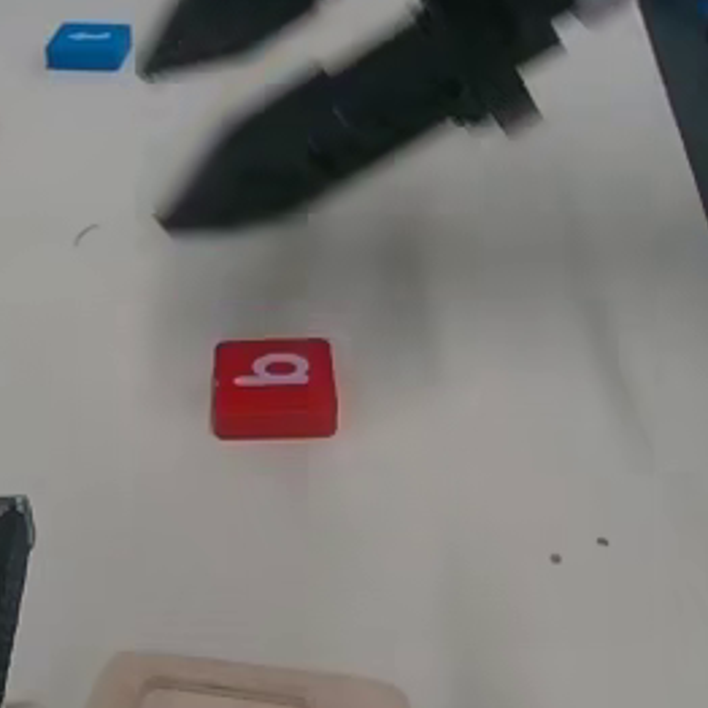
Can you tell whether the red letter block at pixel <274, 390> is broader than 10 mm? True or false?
true
